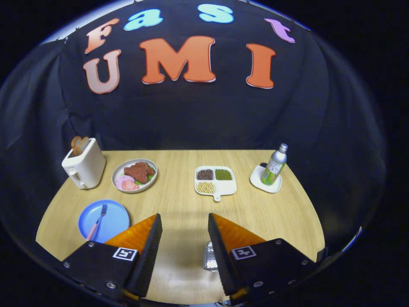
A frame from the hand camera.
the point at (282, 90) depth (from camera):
54.1 cm
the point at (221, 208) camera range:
40.9 cm
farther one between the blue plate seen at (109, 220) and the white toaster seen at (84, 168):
The white toaster
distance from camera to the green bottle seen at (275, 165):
42.6 cm
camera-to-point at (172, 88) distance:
56.4 cm
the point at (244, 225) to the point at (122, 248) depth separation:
29.9 cm
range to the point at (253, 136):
71.7 cm
